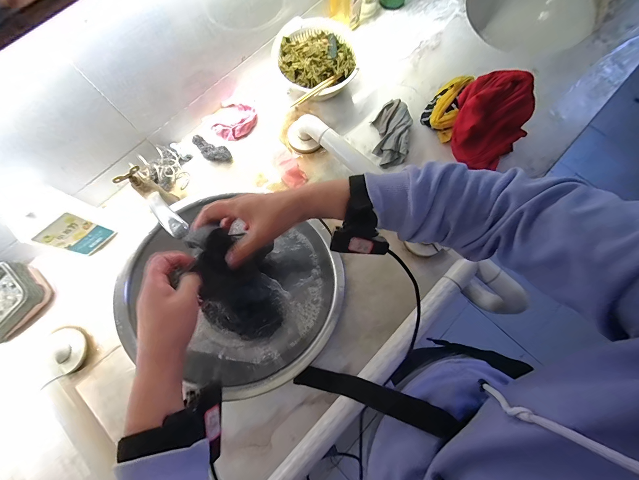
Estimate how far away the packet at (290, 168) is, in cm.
57.9
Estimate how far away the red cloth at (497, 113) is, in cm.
52.4
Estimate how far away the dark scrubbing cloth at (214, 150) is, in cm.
57.6
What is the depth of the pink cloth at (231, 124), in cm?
59.8
